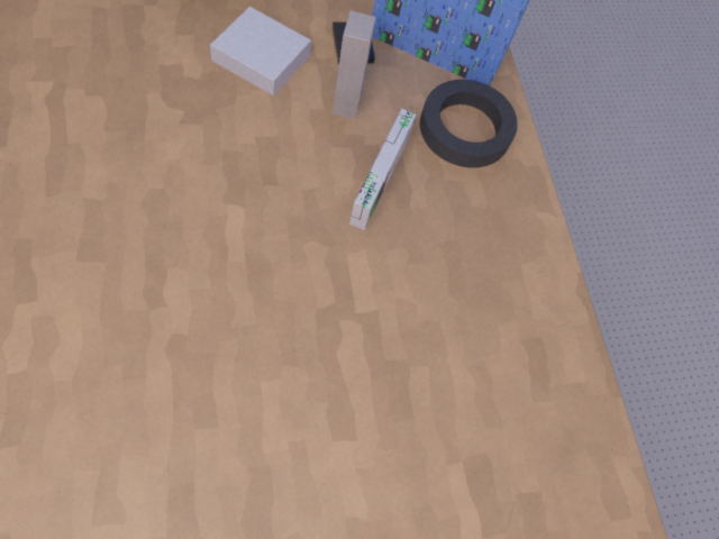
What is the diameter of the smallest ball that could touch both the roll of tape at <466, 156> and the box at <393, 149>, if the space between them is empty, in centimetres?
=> Roughly 1.8 cm.
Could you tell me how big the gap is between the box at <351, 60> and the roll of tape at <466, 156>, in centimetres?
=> Roughly 7.7 cm.
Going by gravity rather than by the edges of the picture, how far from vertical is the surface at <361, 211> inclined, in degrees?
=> Roughly 1 degree.
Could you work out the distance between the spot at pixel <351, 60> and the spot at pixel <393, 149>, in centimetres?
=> Roughly 10.6 cm.
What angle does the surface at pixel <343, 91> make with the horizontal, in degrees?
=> Roughly 90 degrees.
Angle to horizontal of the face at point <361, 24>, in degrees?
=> Roughly 0 degrees.
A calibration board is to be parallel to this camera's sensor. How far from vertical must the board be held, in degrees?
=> Roughly 63 degrees.
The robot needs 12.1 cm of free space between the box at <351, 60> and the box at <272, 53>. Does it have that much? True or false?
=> False.
